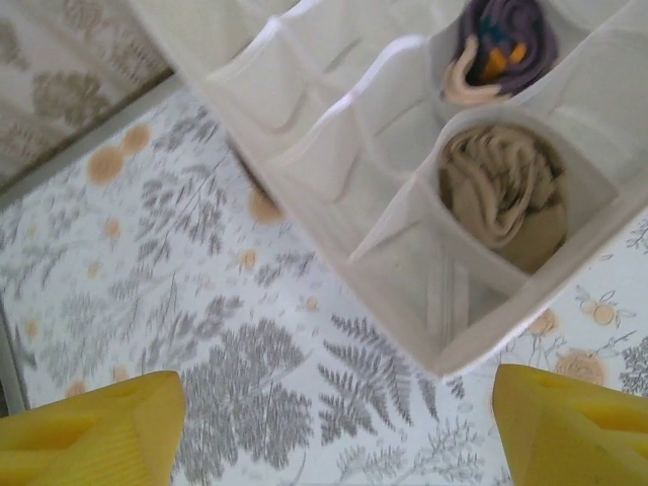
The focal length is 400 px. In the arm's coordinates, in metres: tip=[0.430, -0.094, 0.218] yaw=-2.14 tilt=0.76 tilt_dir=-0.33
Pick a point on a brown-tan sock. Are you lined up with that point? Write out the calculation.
Brown-tan sock: pixel (506, 192)
Spot straight below the gripper: (396, 368)
Gap right in the image: about 0.068 m
Gap up in the image: about 0.086 m
Image right, in the arm's axes = (cos(yaw), sin(yaw)) = (cos(-2.14), sin(-2.14)) = (-0.539, -0.842)
Image up, in the arm's axes = (-sin(yaw), cos(yaw)) = (0.842, -0.539)
Move = gap right * image right + gap up * image up = 0.068 * (-0.539, -0.842) + 0.086 * (0.842, -0.539) = (0.036, -0.104) m
Target = tip + move = (0.430, -0.094) + (0.036, -0.104) = (0.466, -0.198) m
Distance to move = sqrt(0.036^2 + (-0.104)^2) = 0.110 m
Lined up (within 0.02 m)? 0.110 >= 0.02, so no
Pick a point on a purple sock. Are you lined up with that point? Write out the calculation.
Purple sock: pixel (506, 41)
Spot straight below the gripper: (396, 368)
Gap right in the image: about 0.078 m
Gap up in the image: about 0.171 m
Image right, in the arm's axes = (cos(yaw), sin(yaw)) = (cos(-2.14), sin(-2.14)) = (-0.539, -0.842)
Image up, in the arm's axes = (-sin(yaw), cos(yaw)) = (0.842, -0.539)
Move = gap right * image right + gap up * image up = 0.078 * (-0.539, -0.842) + 0.171 * (0.842, -0.539) = (0.102, -0.158) m
Target = tip + move = (0.430, -0.094) + (0.102, -0.158) = (0.532, -0.252) m
Distance to move = sqrt(0.102^2 + (-0.158)^2) = 0.188 m
Lined up (within 0.02 m)? 0.188 >= 0.02, so no
